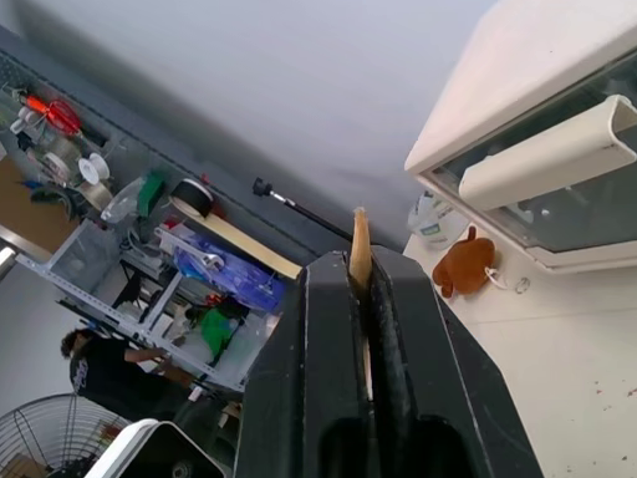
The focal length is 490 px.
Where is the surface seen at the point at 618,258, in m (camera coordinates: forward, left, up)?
(0.349, -0.218, -0.014)

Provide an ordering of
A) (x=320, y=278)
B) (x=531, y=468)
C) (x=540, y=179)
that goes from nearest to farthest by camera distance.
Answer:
(x=531, y=468), (x=320, y=278), (x=540, y=179)

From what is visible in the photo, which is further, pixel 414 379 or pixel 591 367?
pixel 591 367

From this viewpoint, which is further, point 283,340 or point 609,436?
point 609,436

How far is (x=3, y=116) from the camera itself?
1314 millimetres

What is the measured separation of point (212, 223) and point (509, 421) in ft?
4.349

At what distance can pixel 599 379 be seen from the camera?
14.32 inches

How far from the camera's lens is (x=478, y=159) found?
0.345 metres

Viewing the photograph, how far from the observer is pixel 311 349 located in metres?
0.065

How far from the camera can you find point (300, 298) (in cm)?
7.5

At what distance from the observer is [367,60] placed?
2.796 ft

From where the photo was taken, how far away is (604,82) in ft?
0.773

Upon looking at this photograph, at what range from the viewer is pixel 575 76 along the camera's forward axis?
9.40 inches

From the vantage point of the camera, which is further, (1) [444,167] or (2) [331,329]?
(1) [444,167]

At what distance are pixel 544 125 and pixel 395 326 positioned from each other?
0.254 meters

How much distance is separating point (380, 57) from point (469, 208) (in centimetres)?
50.8

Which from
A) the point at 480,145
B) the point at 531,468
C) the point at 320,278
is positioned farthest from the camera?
the point at 480,145

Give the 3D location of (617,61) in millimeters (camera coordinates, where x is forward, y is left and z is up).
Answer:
(222, -139, 82)

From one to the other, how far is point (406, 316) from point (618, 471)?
32.8 centimetres

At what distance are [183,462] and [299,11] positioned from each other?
0.801m

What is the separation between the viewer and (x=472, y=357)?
0.066 metres

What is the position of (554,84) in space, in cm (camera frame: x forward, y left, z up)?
(24.9, -12.2, 8.0)
